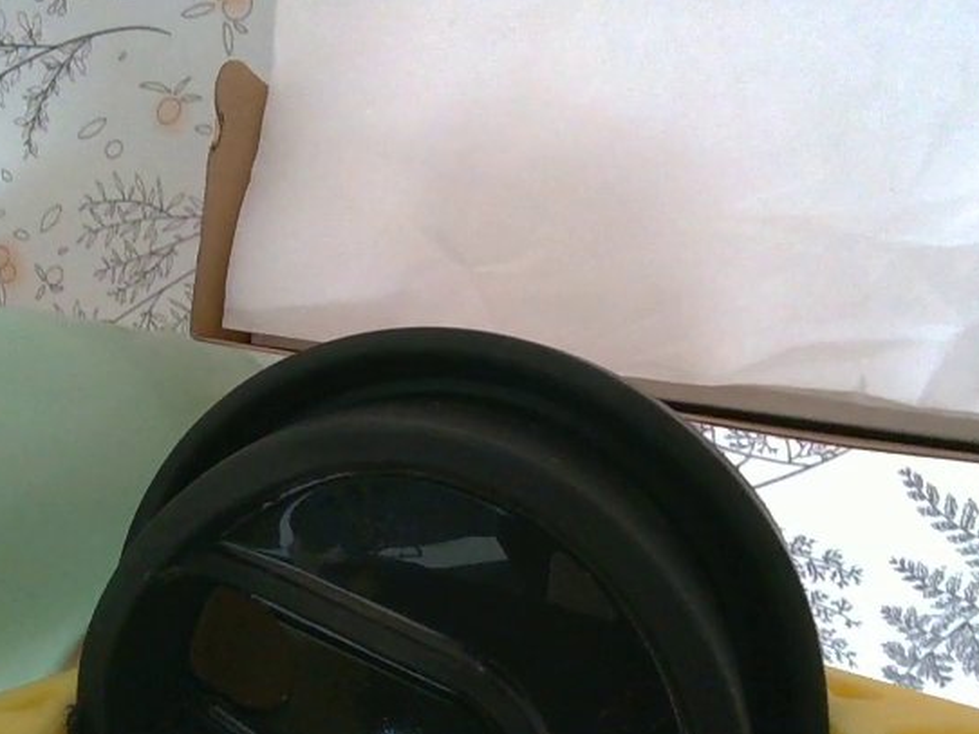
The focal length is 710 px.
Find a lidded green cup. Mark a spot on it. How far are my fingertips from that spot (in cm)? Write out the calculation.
Where the fingertips would meet: at (438, 696), depth ≈ 9.3 cm
Lidded green cup: at (443, 610), depth ≈ 7.1 cm
Forward = object depth - fingertip depth = 7.1 - 9.3 = -2.2 cm
Right of the fingertips ≈ 0.0 cm
Down from the fingertips ≈ -1.7 cm
Total distance = sqrt(forward^2 + right^2 + down^2) = sqrt((-2.2)^2 + 0.0^2 + (-1.7)^2) = 2.8 cm
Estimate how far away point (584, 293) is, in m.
0.144
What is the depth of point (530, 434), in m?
0.071
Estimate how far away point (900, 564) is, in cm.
16.6
